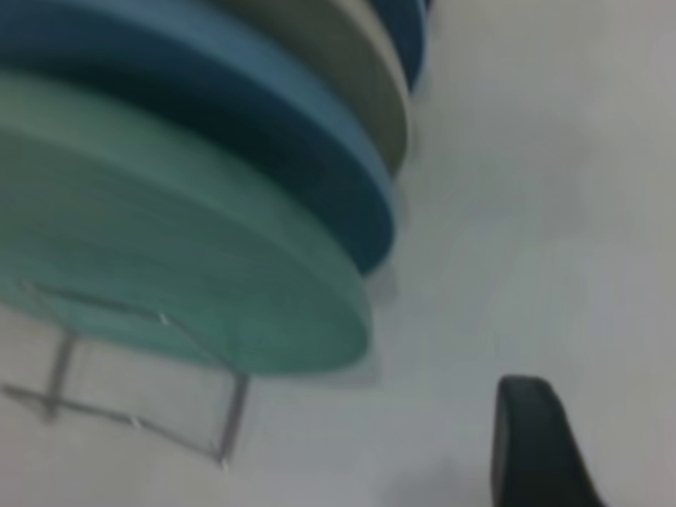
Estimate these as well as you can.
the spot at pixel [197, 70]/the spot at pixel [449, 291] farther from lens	the spot at pixel [449, 291]
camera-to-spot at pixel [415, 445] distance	14.4 inches
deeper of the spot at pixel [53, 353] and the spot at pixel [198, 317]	the spot at pixel [53, 353]
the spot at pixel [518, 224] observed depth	15.7 inches
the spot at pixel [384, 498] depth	14.1 inches
